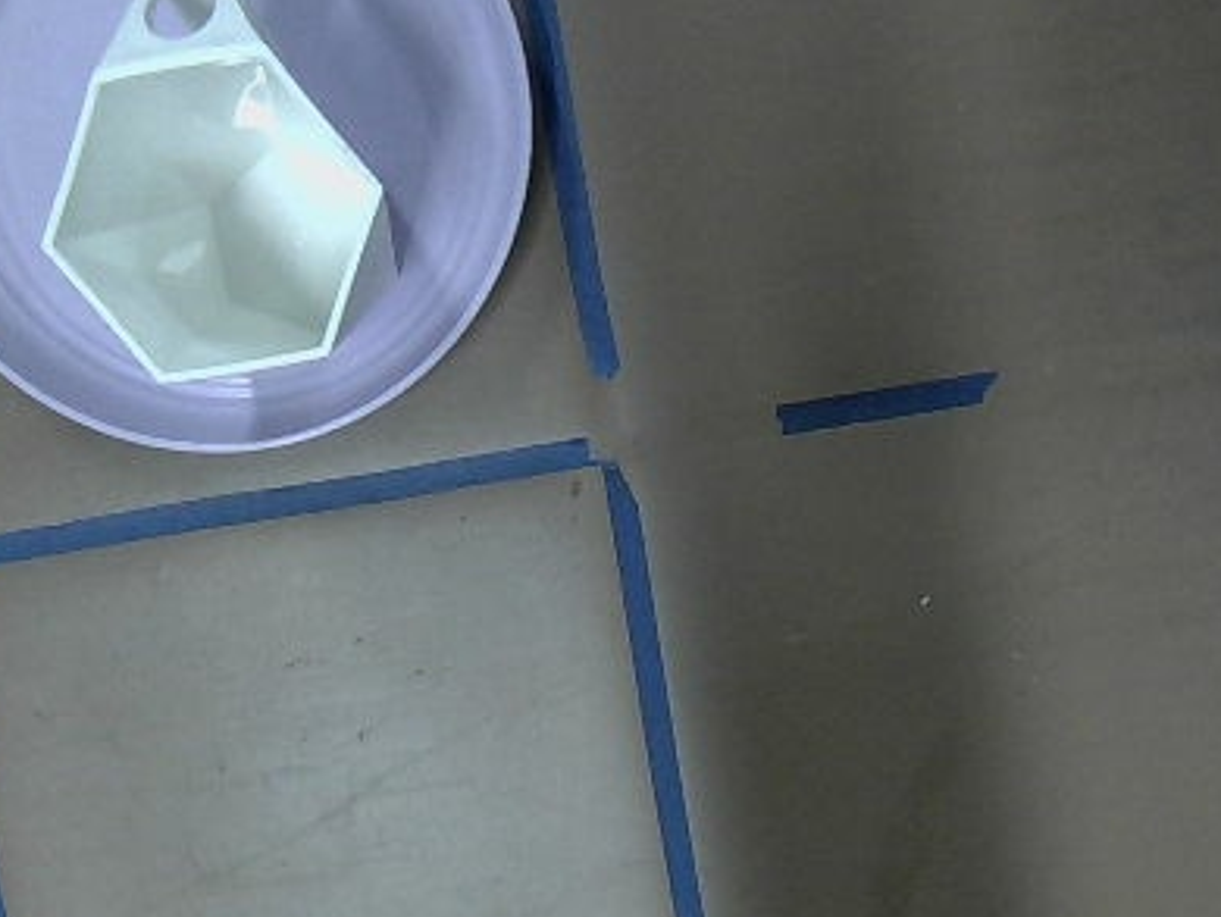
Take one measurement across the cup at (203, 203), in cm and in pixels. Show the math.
True size: about 10.4 cm
Opposite edges: (104, 61), (312, 359)
Size in pixels = sqrt((312 - 104)^2 + (359 - 61)^2) = 363 px
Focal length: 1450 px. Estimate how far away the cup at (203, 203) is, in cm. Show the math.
Depth = focal length * true size / size in pixels = 1450 * 10.4 / 363 = 41.5 cm
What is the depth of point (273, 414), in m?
0.471
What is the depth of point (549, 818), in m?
0.504
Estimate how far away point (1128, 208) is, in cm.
47.7
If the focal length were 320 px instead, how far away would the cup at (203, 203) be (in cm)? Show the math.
Depth = focal length * true size / size in pixels = 320 * 10.4 / 363 = 9.2 cm
